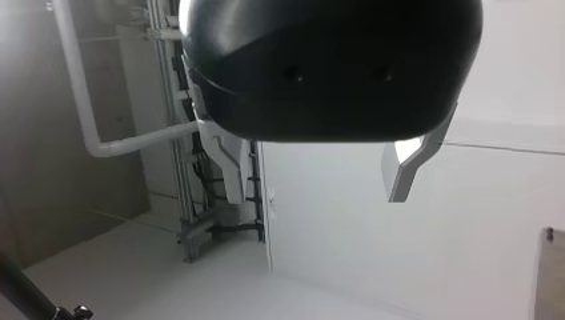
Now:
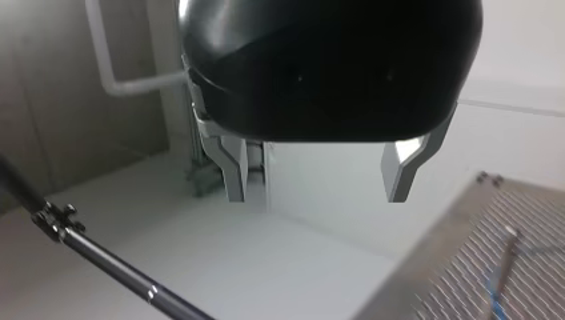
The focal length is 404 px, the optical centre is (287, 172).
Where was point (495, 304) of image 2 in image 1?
out of view
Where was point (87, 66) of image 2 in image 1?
[63, 126]
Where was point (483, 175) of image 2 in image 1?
[551, 231]
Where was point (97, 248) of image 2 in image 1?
out of view
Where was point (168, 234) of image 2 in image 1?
[162, 307]
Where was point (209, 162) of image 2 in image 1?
[200, 221]
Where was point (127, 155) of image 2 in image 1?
[105, 219]
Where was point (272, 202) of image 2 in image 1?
[274, 261]
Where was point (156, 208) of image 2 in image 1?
[144, 278]
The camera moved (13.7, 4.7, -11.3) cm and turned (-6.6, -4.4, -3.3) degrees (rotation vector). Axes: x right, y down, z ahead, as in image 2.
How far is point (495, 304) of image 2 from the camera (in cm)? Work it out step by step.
In image 1: out of view, so can't triangulate
Depth ~ 40.1 cm
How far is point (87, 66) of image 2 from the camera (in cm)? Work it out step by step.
In image 1: (63, 126)
Lens distortion: small
Without the rotation = (63, 126) rotated by (6.6, 4.4, 3.3) degrees = (102, 69)
Parallax in x = 102 - 87 = 15 px
Pixels from centre = 102 - 287 = -185 px
Depth = (focal length * move right - pixels from centre * move ahead) / parallax = (404 * 13.7 - (-185) * (-11.3)) / 15 = (5534.8 - 2090.5) / 15 = 3444.3 / 15 = 229.6 cm
